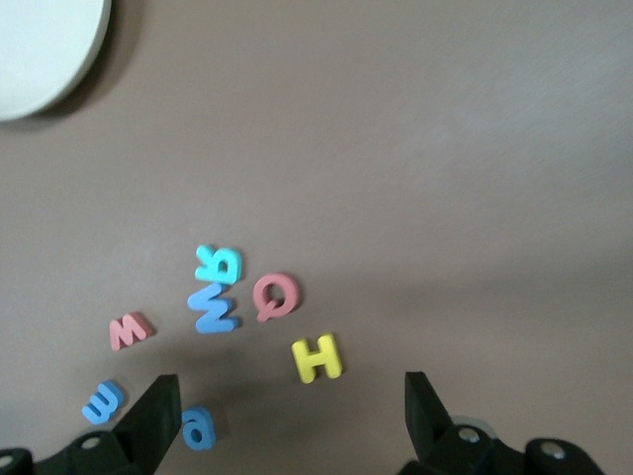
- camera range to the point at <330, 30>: 264 millimetres
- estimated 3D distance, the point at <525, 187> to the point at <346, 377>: 179 millimetres
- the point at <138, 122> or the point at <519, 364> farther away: The point at <138, 122>
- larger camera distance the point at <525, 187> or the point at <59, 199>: The point at <59, 199>
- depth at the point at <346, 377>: 280 millimetres
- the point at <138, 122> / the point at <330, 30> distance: 164 millimetres
